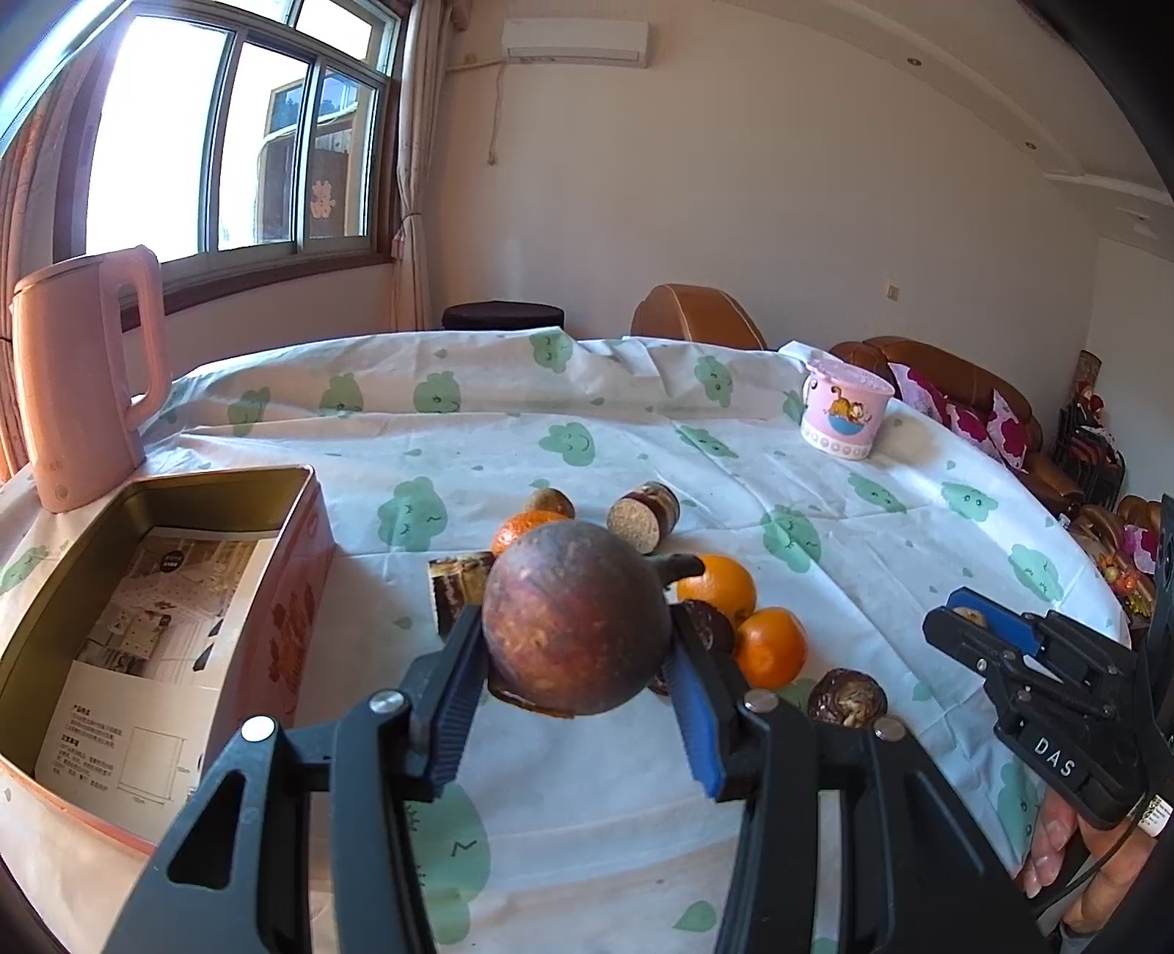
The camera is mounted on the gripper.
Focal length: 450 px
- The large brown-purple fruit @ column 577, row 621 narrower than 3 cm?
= no
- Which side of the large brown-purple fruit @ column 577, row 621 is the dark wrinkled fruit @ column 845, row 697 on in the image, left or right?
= right
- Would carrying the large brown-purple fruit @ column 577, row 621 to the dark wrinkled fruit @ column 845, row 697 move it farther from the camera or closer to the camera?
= farther
